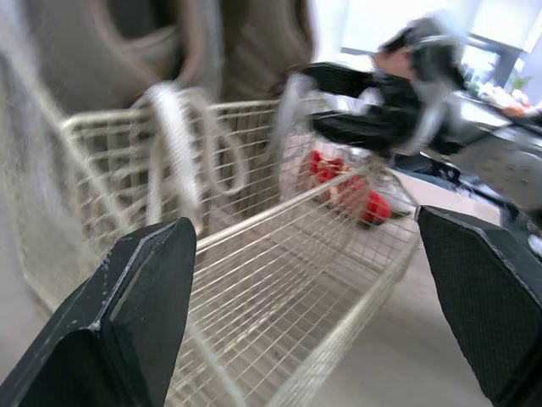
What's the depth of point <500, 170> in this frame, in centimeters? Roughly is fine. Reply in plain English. Close to 29 cm.
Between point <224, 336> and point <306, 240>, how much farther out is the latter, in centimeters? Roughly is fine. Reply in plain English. It's 14 cm deeper.
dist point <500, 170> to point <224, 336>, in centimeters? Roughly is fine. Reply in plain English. 27 cm or so.
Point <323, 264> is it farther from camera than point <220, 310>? Yes.
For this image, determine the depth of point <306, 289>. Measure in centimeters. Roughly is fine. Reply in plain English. Close to 34 cm.
